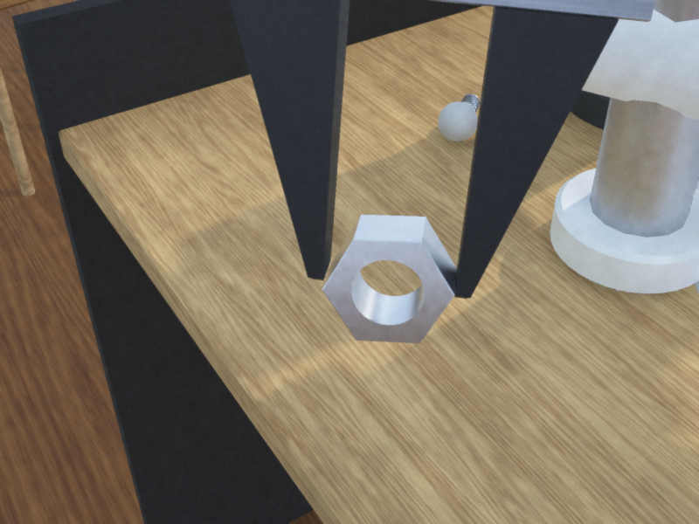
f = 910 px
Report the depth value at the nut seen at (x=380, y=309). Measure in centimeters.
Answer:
26.2 centimetres
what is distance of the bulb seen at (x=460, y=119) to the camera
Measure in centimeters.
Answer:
77.4 centimetres
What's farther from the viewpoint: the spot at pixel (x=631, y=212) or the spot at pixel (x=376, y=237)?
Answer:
the spot at pixel (x=631, y=212)
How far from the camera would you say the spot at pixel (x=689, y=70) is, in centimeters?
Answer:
53.9 centimetres
